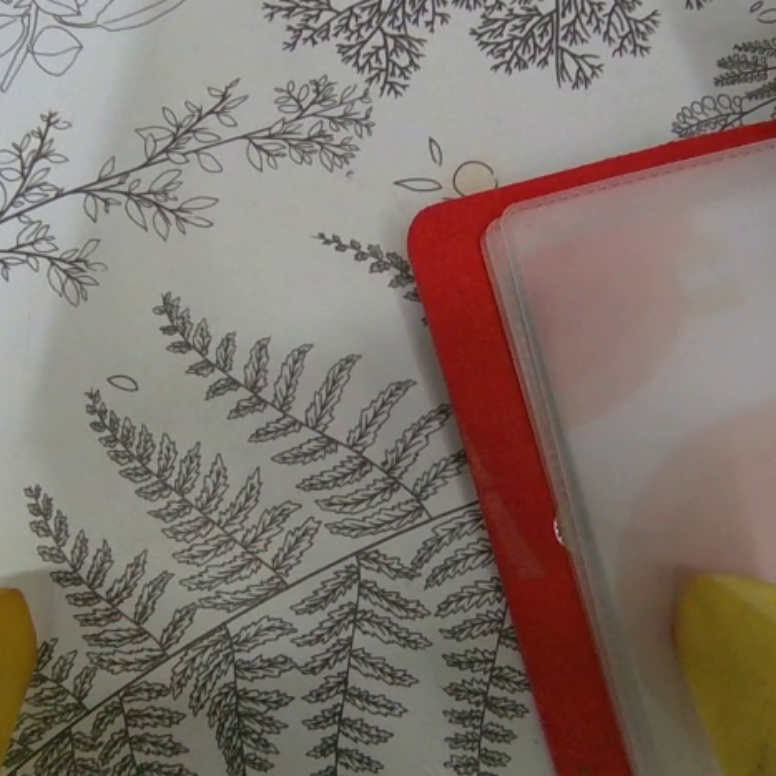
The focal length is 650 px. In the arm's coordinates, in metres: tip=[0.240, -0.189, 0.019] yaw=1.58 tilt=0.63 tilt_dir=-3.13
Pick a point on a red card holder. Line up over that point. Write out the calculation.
Red card holder: pixel (562, 660)
Spot straight below the gripper: (353, 607)
Offset right in the image ≈ 0.031 m
Offset up in the image ≈ -0.008 m
Image right, in the arm's axes = (cos(yaw), sin(yaw)) = (cos(1.58), sin(1.58)) = (-0.009, 1.000)
Image up, in the arm's axes = (-sin(yaw), cos(yaw)) = (-1.000, -0.009)
Move = offset right × image right + offset up × image up = 0.031 × (-0.009, 1.000) + (-0.008) × (-1.000, -0.009) = (0.008, 0.031) m
Goal = tip + move = (0.240, -0.189) + (0.008, 0.031) = (0.248, -0.158) m
Distance to move = √(0.008² + 0.031²) = 0.032 m
Lined up before moving (within 0.02 m)? 0.032 ≥ 0.02, so no
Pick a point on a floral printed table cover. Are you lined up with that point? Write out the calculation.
Floral printed table cover: pixel (123, 381)
Spot straight below the gripper: (353, 607)
Offset right in the image ≈ -0.038 m
Offset up in the image ≈ 0.036 m
Image right, in the arm's axes = (cos(yaw), sin(yaw)) = (cos(1.58), sin(1.58)) = (-0.009, 1.000)
Image up, in the arm's axes = (-sin(yaw), cos(yaw)) = (-1.000, -0.009)
Move = offset right × image right + offset up × image up = -0.038 × (-0.009, 1.000) + 0.036 × (-1.000, -0.009) = (-0.036, -0.038) m
Goal = tip + move = (0.240, -0.189) + (-0.036, -0.038) = (0.204, -0.227) m
Distance to move = √((-0.036)² + (-0.038)²) = 0.052 m
Lined up (within 0.02 m)? 0.052 ≥ 0.02, so no
